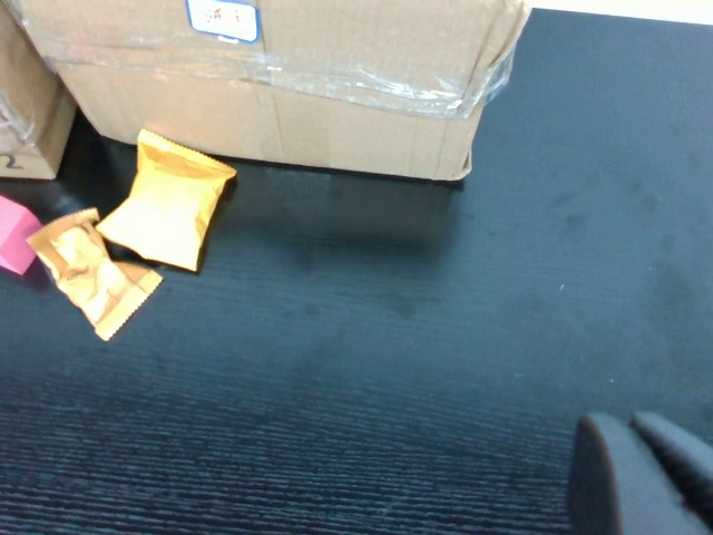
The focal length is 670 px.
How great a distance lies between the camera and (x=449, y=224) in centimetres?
51.1

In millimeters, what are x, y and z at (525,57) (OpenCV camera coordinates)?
(147, -193, 584)

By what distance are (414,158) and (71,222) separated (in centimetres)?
24.9

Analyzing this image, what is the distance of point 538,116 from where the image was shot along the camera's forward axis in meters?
0.56

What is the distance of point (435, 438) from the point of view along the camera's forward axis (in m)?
0.44

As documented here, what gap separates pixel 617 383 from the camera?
459mm

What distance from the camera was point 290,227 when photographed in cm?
50.7

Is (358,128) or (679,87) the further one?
(679,87)

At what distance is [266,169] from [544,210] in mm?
216

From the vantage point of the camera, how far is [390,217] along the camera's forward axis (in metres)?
0.51

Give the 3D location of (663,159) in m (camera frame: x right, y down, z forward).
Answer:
(0.245, -0.097, 0.540)

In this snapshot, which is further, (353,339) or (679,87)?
(679,87)

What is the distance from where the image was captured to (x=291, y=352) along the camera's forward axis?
0.46 m

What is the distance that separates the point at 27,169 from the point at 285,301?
0.721ft

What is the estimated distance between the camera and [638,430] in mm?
107

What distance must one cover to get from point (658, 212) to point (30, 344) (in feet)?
1.52

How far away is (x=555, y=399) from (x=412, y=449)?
4.02 inches

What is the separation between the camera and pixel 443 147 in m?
0.48

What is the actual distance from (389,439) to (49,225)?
0.27 metres

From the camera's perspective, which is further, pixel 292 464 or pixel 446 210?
pixel 446 210

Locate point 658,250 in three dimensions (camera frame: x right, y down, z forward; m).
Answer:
(0.226, -0.024, 0.505)
